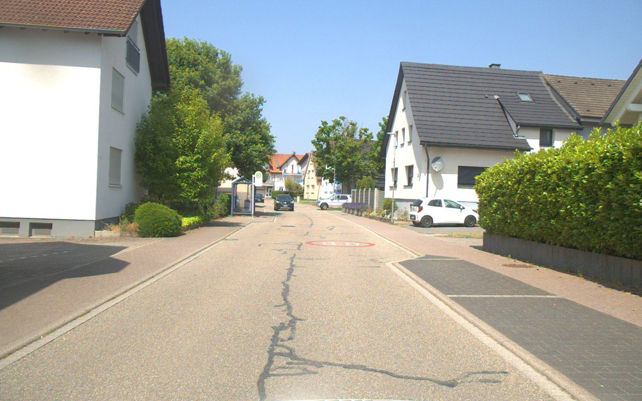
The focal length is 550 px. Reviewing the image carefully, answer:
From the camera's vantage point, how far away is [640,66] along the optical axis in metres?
16.3

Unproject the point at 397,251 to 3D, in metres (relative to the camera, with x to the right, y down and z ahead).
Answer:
(2.26, 1.44, 16.25)

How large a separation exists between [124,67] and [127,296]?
14965 millimetres

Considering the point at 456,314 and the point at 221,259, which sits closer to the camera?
the point at 456,314

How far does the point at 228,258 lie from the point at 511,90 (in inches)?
1071

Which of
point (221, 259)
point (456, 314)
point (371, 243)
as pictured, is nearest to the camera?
point (456, 314)

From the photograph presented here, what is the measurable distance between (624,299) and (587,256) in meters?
3.18

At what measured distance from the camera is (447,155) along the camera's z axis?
3150 cm

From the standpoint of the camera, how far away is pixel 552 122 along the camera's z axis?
32.0 m

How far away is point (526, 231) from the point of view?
1386cm

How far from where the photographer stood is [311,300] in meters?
8.24

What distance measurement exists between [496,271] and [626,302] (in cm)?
342

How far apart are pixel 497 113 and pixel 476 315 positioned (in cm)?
2816

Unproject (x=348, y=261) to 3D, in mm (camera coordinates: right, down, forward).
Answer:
(677, 1407, 13246)

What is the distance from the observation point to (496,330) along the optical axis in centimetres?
644

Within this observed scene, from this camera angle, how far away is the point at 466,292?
29.7 ft

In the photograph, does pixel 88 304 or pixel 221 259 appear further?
pixel 221 259

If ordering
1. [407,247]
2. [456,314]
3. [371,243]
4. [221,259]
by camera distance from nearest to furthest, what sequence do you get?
1. [456,314]
2. [221,259]
3. [407,247]
4. [371,243]

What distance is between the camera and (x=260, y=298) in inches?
330

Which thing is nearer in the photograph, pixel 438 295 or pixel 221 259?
pixel 438 295

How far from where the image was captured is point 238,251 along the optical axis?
15320mm

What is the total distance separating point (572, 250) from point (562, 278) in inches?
66.2

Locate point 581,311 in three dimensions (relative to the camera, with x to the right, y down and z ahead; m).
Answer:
(3.58, 1.46, 7.50)
